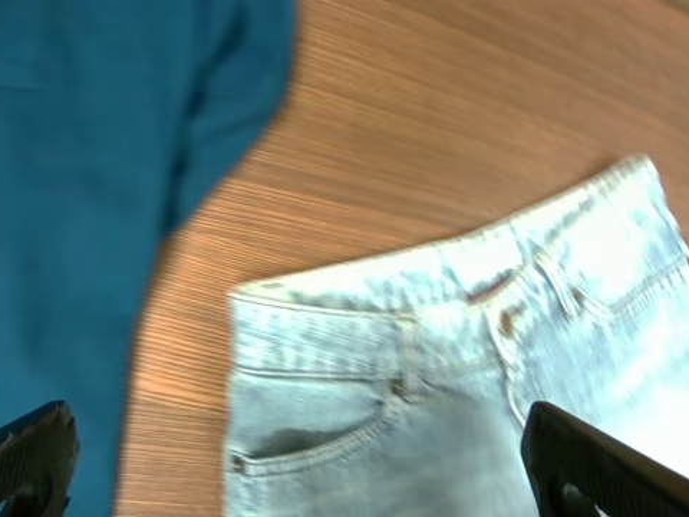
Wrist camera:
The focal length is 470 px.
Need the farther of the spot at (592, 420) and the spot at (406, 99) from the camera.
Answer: The more distant is the spot at (592, 420).
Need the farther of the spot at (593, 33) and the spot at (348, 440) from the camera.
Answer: The more distant is the spot at (593, 33).
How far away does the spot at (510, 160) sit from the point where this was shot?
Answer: It's about 34.3 cm away.
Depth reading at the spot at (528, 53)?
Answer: About 35.1 cm.
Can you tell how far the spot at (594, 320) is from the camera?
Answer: 36.8 cm, roughly.
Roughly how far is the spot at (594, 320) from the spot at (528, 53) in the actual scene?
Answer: ~20.5 cm
